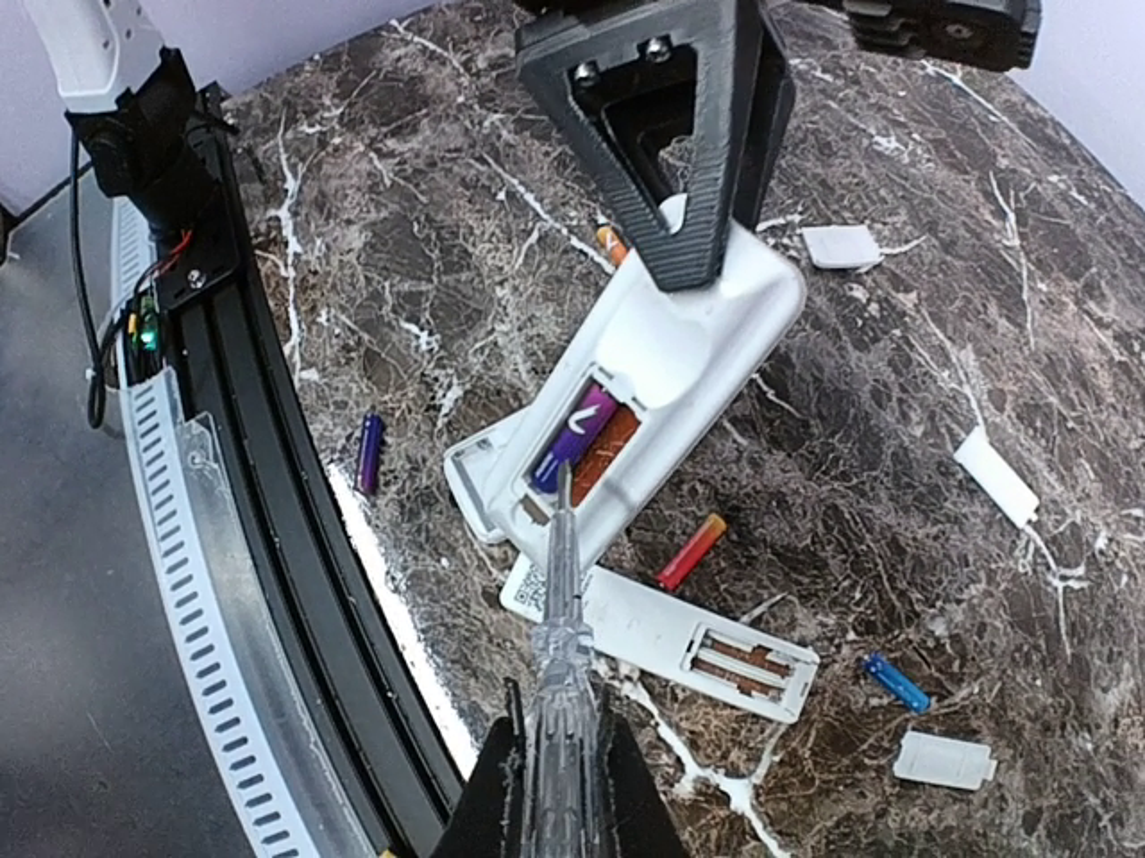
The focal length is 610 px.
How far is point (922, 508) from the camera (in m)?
0.288
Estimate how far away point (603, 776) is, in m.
0.073
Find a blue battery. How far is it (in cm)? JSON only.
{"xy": [877, 665], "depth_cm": 25.2}
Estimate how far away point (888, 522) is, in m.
0.287
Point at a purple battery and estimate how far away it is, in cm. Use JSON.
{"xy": [598, 406], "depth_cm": 18.0}
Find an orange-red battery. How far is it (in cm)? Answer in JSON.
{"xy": [686, 562], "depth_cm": 28.3}
